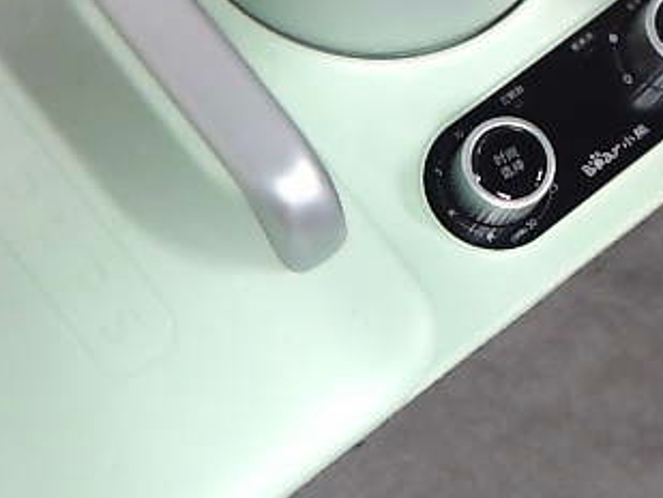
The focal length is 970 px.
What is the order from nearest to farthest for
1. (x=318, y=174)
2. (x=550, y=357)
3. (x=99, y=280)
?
(x=318, y=174), (x=99, y=280), (x=550, y=357)

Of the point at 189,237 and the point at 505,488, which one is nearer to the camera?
the point at 189,237

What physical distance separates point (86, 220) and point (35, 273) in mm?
22

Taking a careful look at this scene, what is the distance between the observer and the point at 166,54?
27.8cm

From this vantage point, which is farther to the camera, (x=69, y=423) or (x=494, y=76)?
(x=494, y=76)

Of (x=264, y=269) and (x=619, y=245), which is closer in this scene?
(x=264, y=269)

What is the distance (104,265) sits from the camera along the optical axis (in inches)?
11.77

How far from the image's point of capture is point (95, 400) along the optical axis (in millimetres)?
289

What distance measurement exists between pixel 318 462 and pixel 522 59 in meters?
0.168

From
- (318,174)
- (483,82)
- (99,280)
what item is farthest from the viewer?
(483,82)

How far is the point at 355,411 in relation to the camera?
295 mm

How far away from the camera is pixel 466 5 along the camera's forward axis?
0.332 metres

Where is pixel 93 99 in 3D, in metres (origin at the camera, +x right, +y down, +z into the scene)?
(-0.074, -0.046, 0.311)

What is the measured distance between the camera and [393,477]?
1.236 ft

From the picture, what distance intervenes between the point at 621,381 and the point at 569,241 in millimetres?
82

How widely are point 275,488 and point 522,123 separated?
5.81 inches

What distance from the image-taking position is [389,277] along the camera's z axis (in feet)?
1.000

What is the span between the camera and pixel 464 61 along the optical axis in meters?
0.361

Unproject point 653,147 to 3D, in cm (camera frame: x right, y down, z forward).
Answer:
(11.7, -3.7, 35.6)

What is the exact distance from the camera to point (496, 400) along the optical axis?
388mm

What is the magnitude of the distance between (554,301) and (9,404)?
0.719ft

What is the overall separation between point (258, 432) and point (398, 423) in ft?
0.344

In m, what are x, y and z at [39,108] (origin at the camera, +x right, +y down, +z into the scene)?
(-0.090, -0.043, 0.309)
